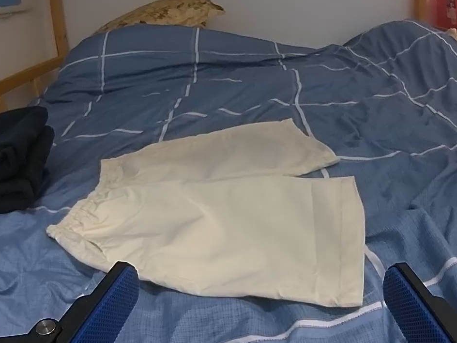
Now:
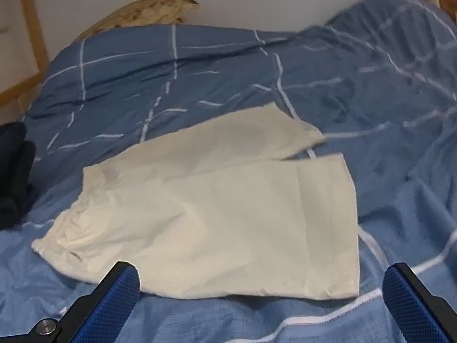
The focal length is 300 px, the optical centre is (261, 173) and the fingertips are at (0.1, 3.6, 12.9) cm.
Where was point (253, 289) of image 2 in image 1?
[269, 292]
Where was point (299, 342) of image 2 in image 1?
[308, 342]
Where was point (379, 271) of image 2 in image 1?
[381, 285]
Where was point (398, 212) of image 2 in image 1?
[401, 236]
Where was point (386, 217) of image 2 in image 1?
[390, 239]
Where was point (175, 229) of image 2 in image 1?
[194, 230]
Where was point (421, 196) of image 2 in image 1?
[423, 224]
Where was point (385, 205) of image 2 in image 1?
[390, 228]
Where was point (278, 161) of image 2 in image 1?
[293, 177]
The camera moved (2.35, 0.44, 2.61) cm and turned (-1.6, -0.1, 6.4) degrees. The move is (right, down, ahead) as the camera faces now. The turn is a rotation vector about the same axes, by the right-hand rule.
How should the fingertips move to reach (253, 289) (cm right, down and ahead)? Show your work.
Match in image 1: (269, 292)
Lens distortion: small
Without the rotation = (269, 292) rotated by (1.6, 0.1, -6.4) degrees = (282, 281)
Disparity in x = 282 − 253 = 29 px
Pixels from centre = 282 − 261 = 21 px
Depth = (focal length × move right − pixels from centre × move ahead) / disparity = (300 × 2.35 − 21 × 2.61) / 29 = (705 − 54.81) / 29 = 650.19 / 29 = 22.4 cm
Right of the camera ≈ -0.6 cm
Down from the camera ≈ 9.1 cm
Offset = (right, down, depth) − fingertips = (-0.6, 9.1, 22.4) − (0.1, 3.6, 12.9) = (-0.7, 5.5, 9.5) cm
Would closing now pinch that exact spot? no
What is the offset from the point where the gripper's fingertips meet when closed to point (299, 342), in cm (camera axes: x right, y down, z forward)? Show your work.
Match in image 1: (308, 342)
Lens distortion: too large to triangulate
Depth ≈ 17.3 cm
Right of the camera ≈ 2.5 cm
Down from the camera ≈ 11.1 cm
Offset = (right, down, depth) − fingertips = (2.5, 11.1, 17.3) − (0.1, 3.6, 12.9) = (2.4, 7.5, 4.4) cm
Would closing now pinch that exact spot? no
